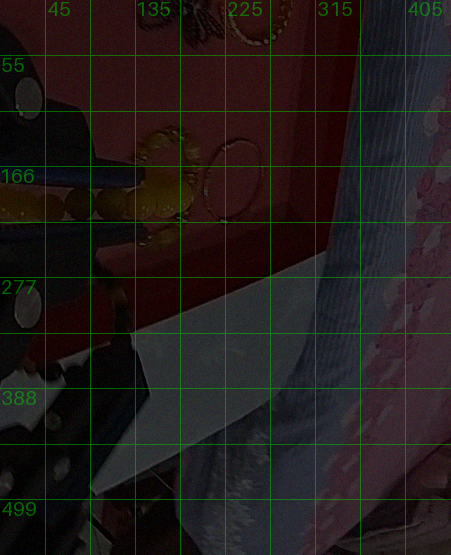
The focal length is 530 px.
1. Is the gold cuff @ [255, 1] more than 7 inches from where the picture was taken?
yes
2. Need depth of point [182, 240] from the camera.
14.3 inches
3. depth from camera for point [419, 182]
18.7 inches
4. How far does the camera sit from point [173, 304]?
12.9 inches
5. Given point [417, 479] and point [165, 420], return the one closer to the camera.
point [165, 420]
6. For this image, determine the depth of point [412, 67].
15.4 inches
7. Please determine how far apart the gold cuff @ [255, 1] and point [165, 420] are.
13.5 inches
